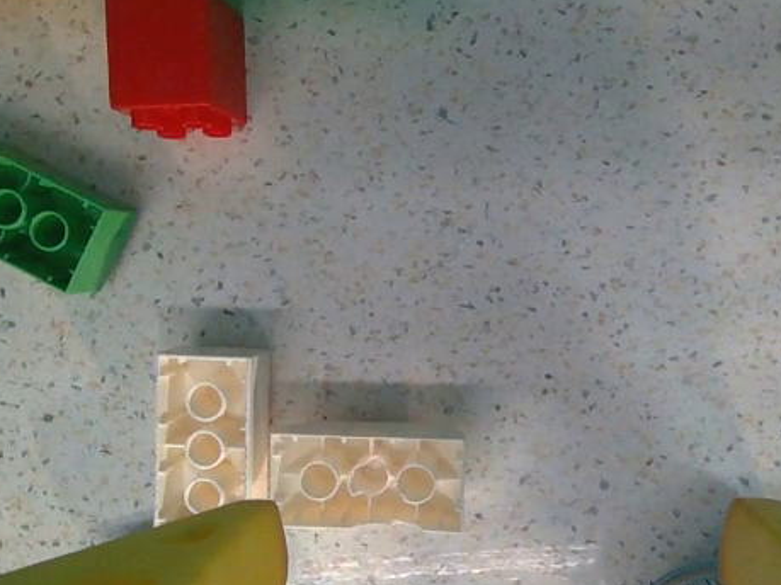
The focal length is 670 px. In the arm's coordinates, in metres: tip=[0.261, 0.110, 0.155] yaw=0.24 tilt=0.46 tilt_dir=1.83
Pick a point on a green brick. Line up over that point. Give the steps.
Green brick: pixel (57, 230)
Going straight down, the gripper lands at: (503, 382)
Offset right in the image ~ -0.151 m
Offset up in the image ~ 0.056 m
Image right, in the arm's axes = (cos(yaw), sin(yaw)) = (cos(0.24), sin(0.24)) = (0.971, 0.238)
Image up, in the arm's axes = (-sin(yaw), cos(yaw)) = (-0.238, 0.971)
Move = offset right * image right + offset up * image up = -0.151 * (0.971, 0.238) + 0.056 * (-0.238, 0.971) = (-0.160, 0.018) m
Target = tip + move = (0.261, 0.110) + (-0.160, 0.018) = (0.101, 0.128) m
Distance to move = sqrt((-0.160)**2 + 0.018**2) = 0.161 m
Lined up before the move (within 0.02 m)? 0.161 >= 0.02, so no
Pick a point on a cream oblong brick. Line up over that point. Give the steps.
Cream oblong brick: pixel (211, 390)
Going straight down, the gripper lands at: (503, 382)
Offset right in the image ~ -0.097 m
Offset up in the image ~ 0.001 m
Image right, in the arm's axes = (cos(yaw), sin(yaw)) = (cos(0.24), sin(0.24)) = (0.971, 0.238)
Image up, in the arm's axes = (-sin(yaw), cos(yaw)) = (-0.238, 0.971)
Move = offset right * image right + offset up * image up = -0.097 * (0.971, 0.238) + 0.001 * (-0.238, 0.971) = (-0.094, -0.022) m
Target = tip + move = (0.261, 0.110) + (-0.094, -0.022) = (0.167, 0.088) m
Distance to move = sqrt((-0.094)**2 + (-0.022)**2) = 0.097 m
Lined up before the move (within 0.02 m)? 0.097 >= 0.02, so no
